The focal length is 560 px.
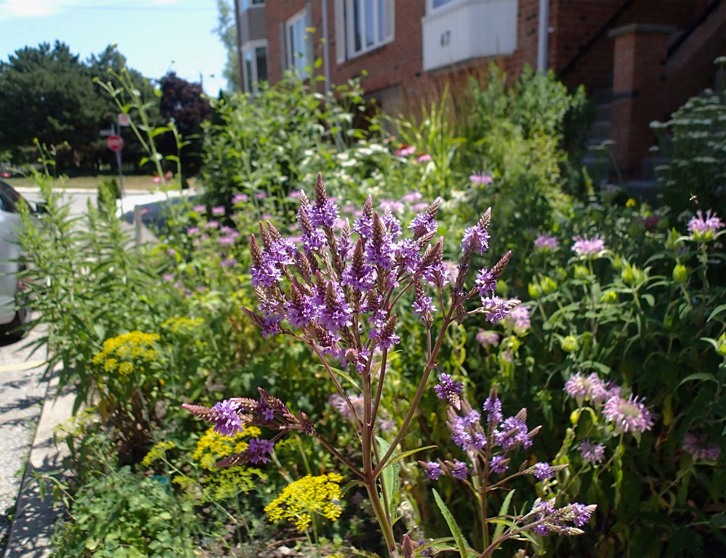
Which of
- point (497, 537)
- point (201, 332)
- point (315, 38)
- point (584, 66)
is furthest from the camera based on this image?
point (315, 38)

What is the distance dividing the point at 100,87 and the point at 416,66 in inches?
348

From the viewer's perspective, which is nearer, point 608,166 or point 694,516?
point 694,516

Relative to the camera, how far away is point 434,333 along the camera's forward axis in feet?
8.83

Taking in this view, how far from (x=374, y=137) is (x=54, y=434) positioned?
5.41 metres

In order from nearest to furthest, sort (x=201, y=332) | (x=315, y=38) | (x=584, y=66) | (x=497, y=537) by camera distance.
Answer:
1. (x=497, y=537)
2. (x=201, y=332)
3. (x=584, y=66)
4. (x=315, y=38)

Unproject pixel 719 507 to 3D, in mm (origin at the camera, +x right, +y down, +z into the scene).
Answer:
(1155, 741, 1829)

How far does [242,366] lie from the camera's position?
10.7 feet

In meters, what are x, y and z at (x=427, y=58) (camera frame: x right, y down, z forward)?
(1.25, -4.24, 10.86)

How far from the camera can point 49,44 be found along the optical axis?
3.15 metres

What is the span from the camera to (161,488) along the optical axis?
7.12ft

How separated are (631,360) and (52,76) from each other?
3441 millimetres

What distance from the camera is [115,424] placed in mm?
2812

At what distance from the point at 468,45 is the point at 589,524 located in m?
8.61

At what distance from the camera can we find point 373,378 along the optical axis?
1642 mm

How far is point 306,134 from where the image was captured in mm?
6547

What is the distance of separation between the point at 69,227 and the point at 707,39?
7.54 metres

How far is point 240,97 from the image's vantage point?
5.71 m

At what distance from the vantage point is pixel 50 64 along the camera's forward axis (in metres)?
3.31

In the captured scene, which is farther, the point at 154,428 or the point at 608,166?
the point at 608,166

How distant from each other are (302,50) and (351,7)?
13.4ft

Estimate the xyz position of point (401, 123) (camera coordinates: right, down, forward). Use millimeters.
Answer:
(529, -2120, 7719)

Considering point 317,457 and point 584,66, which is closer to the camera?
point 317,457
